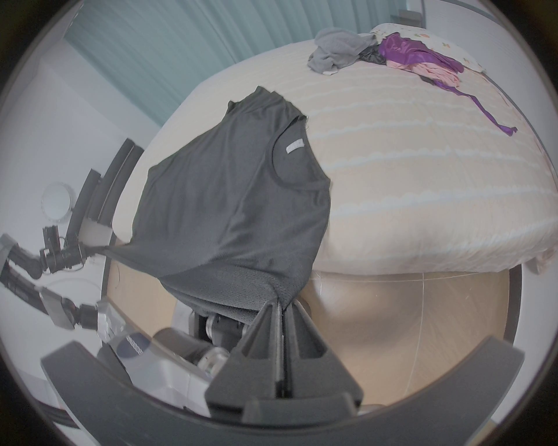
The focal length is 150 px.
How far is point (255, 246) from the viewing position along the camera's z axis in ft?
0.635

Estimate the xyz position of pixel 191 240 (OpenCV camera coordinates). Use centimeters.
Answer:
(-15.1, 3.1, 24.1)

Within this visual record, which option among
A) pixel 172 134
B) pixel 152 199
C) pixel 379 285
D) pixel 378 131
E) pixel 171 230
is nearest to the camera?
pixel 378 131

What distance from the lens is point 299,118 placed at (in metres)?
0.264

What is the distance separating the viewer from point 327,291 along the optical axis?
0.518m

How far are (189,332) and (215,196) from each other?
47.1cm

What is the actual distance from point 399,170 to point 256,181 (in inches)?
8.54

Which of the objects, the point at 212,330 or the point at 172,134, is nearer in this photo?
the point at 212,330

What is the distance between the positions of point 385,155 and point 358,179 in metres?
0.063

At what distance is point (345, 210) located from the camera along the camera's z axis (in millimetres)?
183

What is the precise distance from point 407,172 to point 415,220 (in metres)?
0.071

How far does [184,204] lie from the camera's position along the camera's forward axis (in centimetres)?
30.4

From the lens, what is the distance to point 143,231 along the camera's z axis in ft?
1.078

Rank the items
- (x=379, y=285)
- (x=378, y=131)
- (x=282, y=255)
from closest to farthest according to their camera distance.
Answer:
1. (x=282, y=255)
2. (x=378, y=131)
3. (x=379, y=285)

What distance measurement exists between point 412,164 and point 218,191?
33.0cm

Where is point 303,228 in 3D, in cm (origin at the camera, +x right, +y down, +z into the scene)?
(3.1, 0.7, 18.2)

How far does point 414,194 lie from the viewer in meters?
0.152

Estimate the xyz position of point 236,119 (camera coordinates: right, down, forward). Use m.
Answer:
(-0.115, -0.281, 0.351)

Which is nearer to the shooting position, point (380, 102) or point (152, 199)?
point (380, 102)

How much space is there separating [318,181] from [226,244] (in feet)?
0.512

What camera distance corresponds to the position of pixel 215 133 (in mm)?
368

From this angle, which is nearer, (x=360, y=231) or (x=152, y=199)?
(x=360, y=231)

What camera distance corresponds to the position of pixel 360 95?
0.806ft
